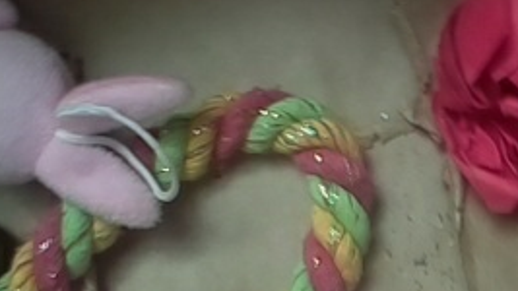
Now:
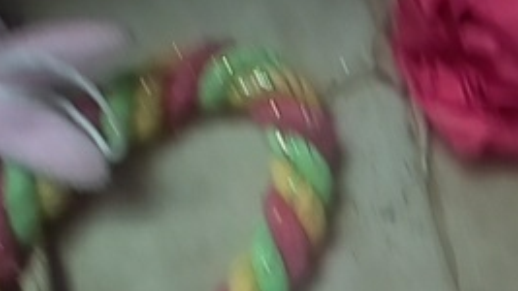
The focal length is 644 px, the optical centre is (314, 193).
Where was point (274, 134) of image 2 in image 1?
[316, 182]
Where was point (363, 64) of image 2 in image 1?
[403, 117]
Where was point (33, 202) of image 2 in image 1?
[87, 237]
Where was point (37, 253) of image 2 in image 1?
[88, 285]
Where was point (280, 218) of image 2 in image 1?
[318, 262]
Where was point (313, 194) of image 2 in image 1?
[351, 242]
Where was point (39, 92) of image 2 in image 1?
[99, 137]
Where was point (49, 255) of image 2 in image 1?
[98, 287]
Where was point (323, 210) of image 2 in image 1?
[359, 257]
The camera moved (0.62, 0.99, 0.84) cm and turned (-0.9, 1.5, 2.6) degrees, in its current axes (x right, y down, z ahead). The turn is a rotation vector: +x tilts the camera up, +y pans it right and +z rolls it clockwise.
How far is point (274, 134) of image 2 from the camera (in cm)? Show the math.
Same point in image 1: (316, 182)
Lens distortion: small
Without the rotation = (316, 182) rotated by (0.9, -1.5, -2.6) degrees = (298, 172)
Parallax in y = 172 - 134 = 38 px
Pixels from centre = 172 - 193 = -21 px
Depth = (focal length · move down - pixels from centre · move ahead) / parallax = (644 · 0.99 - (-21) · 0.84) / 38 = (637.56 - (-17.64)) / 38 = 655.2 / 38 = 17.2 cm
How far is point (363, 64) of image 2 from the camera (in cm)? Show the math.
Same point in image 1: (403, 117)
Lens distortion: small
Without the rotation = (403, 117) rotated by (0.9, -1.5, -2.6) degrees = (382, 103)
Parallax in y = 103 - 64 = 39 px
Pixels from centre = 103 - 193 = -90 px
Depth = (focal length · move down - pixels from centre · move ahead) / parallax = (644 · 0.99 - (-90) · 0.84) / 39 = (637.56 - (-75.6)) / 39 = 713.16 / 39 = 18.3 cm
